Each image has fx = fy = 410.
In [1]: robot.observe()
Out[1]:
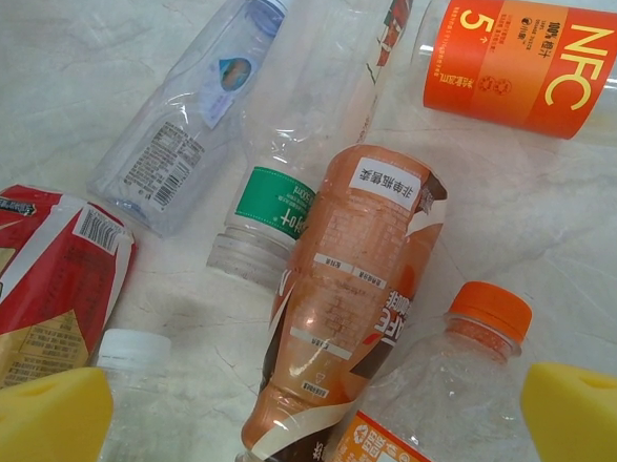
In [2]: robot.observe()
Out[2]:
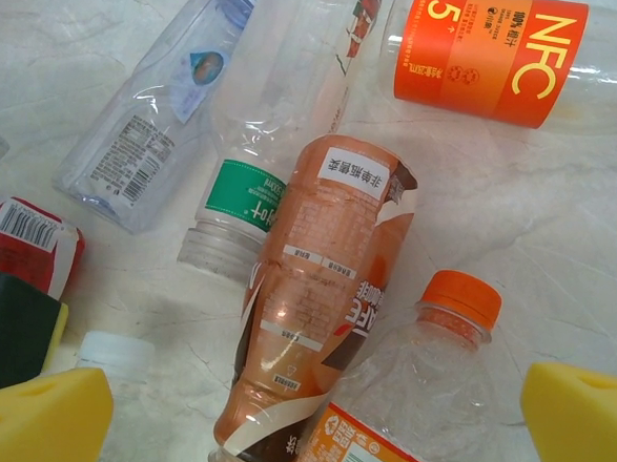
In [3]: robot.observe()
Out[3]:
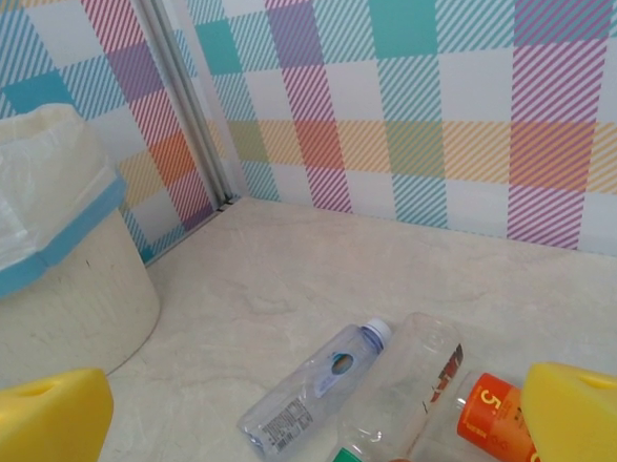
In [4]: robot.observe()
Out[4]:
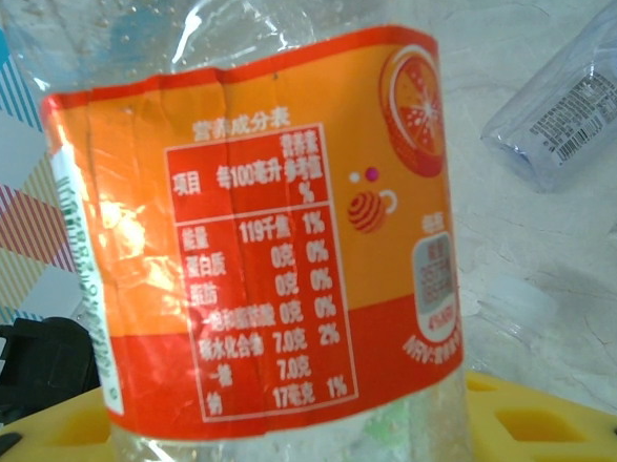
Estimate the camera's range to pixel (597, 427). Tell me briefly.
Pixel (597, 427) sits about 2.5 inches away.
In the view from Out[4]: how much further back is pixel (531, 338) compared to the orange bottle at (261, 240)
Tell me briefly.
That's about 6.7 inches.
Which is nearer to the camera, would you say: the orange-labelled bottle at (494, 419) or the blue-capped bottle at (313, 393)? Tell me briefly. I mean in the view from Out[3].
The closer one is the orange-labelled bottle.
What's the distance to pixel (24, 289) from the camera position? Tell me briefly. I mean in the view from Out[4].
I'd say 24.3 inches.
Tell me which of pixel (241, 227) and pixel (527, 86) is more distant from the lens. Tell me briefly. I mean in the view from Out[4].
Pixel (527, 86) is farther.
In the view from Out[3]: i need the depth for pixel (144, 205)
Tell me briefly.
Close to 32.0 inches.
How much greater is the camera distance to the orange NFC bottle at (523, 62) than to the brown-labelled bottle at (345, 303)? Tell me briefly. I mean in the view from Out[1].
It's 1.0 inches farther away.
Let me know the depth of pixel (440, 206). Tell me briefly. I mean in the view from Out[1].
It's roughly 7.2 inches from the lens.
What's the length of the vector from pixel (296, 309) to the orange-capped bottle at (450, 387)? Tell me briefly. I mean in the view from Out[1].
The distance is about 2.5 inches.
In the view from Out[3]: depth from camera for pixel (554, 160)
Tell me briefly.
I'd estimate 19.7 inches.
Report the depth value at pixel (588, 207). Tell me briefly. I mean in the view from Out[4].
It's 9.2 inches away.
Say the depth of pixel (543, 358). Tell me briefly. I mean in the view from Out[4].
8.4 inches.
